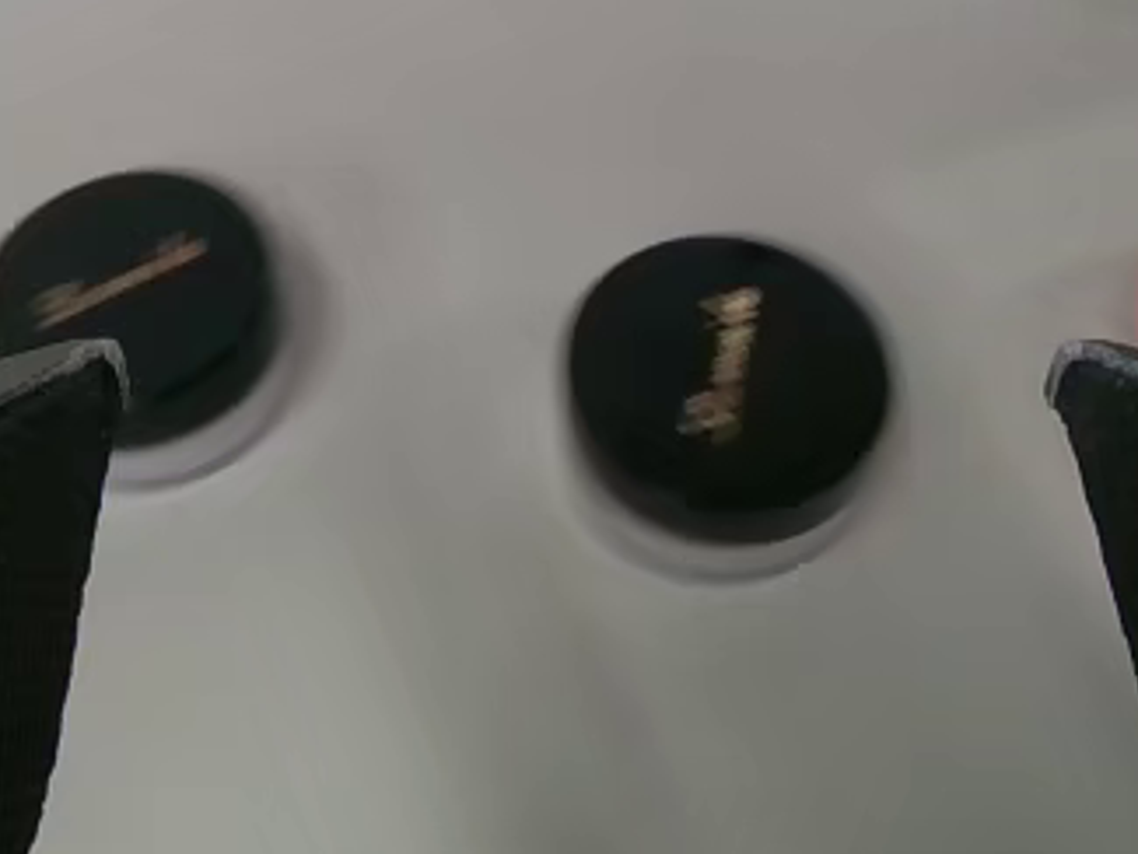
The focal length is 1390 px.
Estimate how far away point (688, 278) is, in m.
0.229
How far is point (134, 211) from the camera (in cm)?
24.7
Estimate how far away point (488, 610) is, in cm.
22.1
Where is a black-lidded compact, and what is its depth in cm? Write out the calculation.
Position in the image: (723, 362)
Edges: (730, 236), (730, 579)
Span in the image = 579 - 236 = 343 px
Real span: about 5.6 cm
Depth = focal length * real span / span in the image = 1390 * 5.6 / 343 = 22.7 cm
